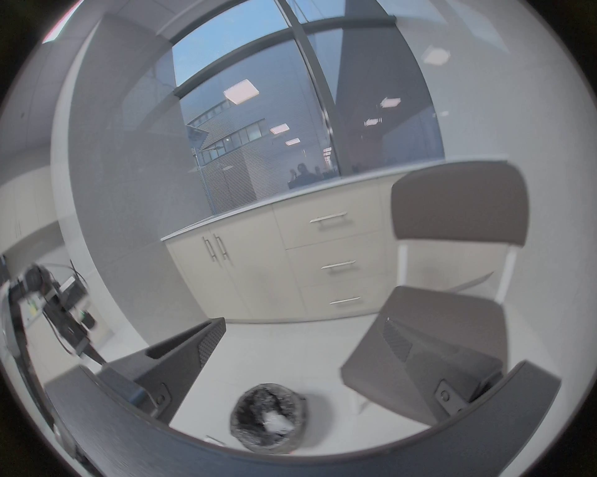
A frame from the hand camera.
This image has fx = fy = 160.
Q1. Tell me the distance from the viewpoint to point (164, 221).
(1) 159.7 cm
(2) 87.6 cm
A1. (2) 87.6 cm

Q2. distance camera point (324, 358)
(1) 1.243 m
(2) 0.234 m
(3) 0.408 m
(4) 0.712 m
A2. (4) 0.712 m

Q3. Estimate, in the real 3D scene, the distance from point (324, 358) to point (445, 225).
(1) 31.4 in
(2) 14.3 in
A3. (1) 31.4 in

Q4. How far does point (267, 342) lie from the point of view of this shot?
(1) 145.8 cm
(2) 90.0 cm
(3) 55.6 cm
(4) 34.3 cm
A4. (2) 90.0 cm

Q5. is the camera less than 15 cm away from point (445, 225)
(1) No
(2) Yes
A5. (1) No

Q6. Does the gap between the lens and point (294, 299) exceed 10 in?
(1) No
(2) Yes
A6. (2) Yes

